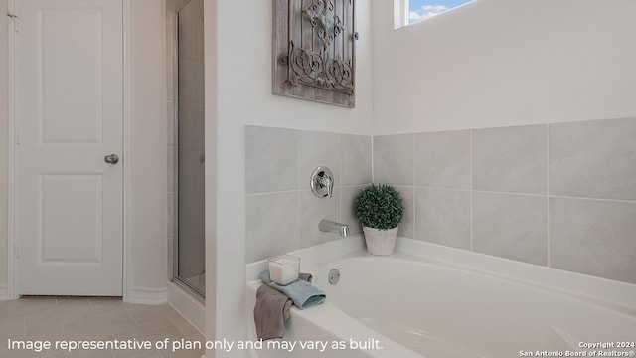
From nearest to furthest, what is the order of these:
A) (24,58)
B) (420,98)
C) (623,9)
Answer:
(623,9)
(420,98)
(24,58)

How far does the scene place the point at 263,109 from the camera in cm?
136

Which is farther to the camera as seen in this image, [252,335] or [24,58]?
[24,58]

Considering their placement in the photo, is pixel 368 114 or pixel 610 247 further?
pixel 368 114

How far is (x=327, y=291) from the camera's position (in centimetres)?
143

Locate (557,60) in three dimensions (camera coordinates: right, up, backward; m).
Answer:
(0.94, 0.46, -1.22)

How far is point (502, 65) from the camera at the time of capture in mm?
1355

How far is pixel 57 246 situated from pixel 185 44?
165 centimetres

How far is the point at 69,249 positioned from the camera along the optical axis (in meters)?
2.17

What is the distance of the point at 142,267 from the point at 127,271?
11 centimetres

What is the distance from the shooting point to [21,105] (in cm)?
213

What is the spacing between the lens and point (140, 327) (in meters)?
1.80

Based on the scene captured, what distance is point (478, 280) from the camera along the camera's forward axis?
4.42 feet

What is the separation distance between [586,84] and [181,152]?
2192mm

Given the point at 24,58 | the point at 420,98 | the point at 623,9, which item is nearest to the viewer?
the point at 623,9

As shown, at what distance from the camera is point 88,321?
1.84m

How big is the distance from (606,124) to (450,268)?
81cm

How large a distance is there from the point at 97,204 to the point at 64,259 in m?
0.44

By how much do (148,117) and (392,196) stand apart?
5.69ft

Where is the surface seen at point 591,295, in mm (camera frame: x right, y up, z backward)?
(1015, -433, -1154)

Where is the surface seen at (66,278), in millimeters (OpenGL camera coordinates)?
(-1751, -694, -2164)

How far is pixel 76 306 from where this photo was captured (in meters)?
2.04
